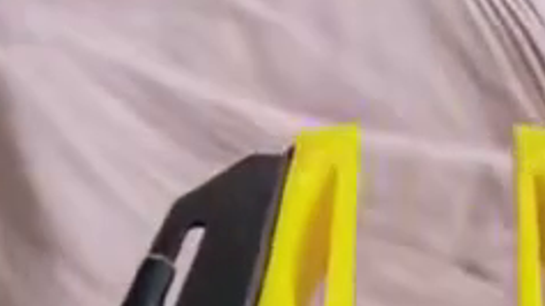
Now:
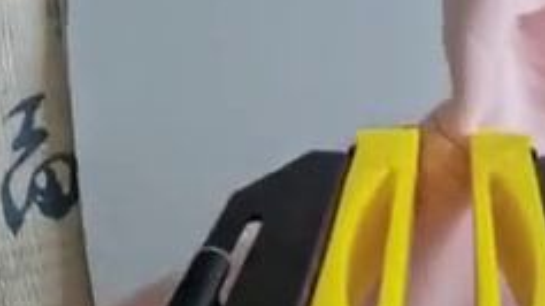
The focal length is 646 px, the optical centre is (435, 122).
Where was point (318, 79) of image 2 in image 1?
out of view
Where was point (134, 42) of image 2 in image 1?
out of view
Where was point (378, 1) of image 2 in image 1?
out of view
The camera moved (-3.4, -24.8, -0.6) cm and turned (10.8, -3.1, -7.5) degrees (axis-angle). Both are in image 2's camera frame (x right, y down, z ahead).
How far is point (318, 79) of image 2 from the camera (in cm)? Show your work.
Match in image 1: out of view, so can't triangulate
Depth ≈ 53.4 cm
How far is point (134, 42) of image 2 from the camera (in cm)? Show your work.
Match in image 1: out of view, so can't triangulate
Depth ≈ 49.9 cm
